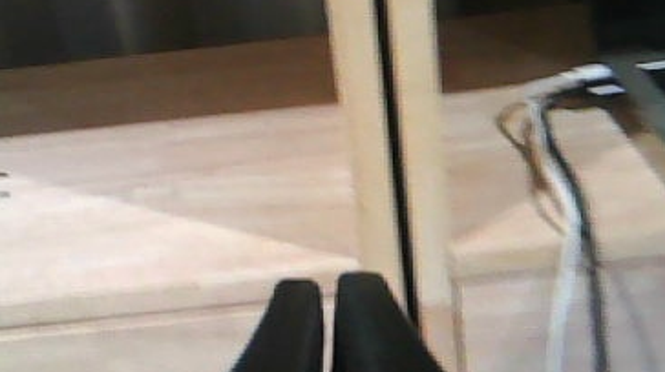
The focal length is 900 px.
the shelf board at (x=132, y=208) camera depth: 48.4cm
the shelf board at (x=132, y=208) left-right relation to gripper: left
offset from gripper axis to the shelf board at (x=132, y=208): left 9.9cm, down 15.4cm
